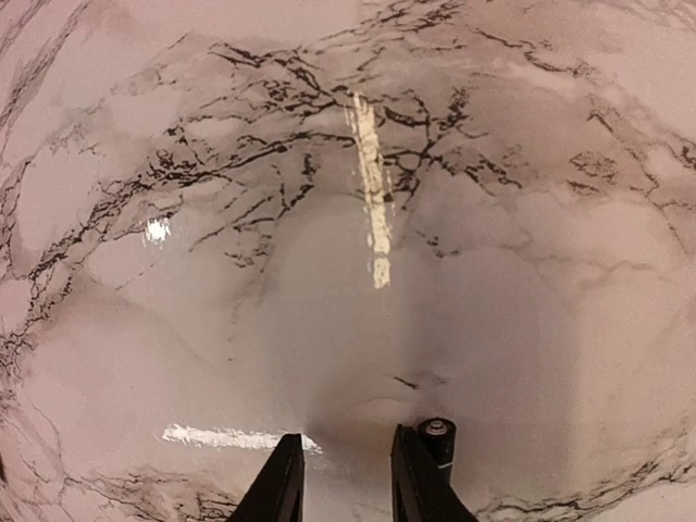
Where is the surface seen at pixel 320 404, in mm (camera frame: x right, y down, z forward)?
(-5, 41, 100)

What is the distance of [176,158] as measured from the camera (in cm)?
10.6

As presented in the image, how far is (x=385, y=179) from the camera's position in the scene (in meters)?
0.09

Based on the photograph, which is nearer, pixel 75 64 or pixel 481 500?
pixel 481 500

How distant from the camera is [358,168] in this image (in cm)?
9.4

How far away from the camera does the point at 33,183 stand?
12.5 cm

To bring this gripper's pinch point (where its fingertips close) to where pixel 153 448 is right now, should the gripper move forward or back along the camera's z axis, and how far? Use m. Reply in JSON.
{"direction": "forward", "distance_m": 0.022}

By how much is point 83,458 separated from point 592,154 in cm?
22.6

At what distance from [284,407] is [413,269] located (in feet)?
0.18

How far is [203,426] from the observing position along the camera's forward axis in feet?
0.36

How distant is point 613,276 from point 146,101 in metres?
0.15

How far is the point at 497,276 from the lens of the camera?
0.287ft

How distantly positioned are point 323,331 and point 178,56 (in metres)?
0.10

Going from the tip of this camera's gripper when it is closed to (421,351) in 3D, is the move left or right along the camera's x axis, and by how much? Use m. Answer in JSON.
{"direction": "right", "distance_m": 0.019}

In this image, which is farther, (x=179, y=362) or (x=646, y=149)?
(x=179, y=362)

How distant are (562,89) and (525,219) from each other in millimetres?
37

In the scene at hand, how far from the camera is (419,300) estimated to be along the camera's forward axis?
0.09m

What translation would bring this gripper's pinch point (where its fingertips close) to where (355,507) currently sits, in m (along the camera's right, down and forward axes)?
(0.003, 0.027, 0.006)

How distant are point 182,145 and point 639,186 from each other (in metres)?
0.13

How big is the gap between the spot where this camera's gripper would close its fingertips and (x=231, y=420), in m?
0.04

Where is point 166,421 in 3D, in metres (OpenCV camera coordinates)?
(-0.060, 0.057, 0.113)

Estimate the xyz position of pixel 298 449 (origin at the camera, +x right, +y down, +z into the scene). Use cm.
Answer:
(-1.1, 5.0, 8.9)

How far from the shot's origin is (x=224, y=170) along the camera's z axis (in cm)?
10.2

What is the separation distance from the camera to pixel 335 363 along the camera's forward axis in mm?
98

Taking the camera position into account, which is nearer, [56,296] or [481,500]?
[481,500]
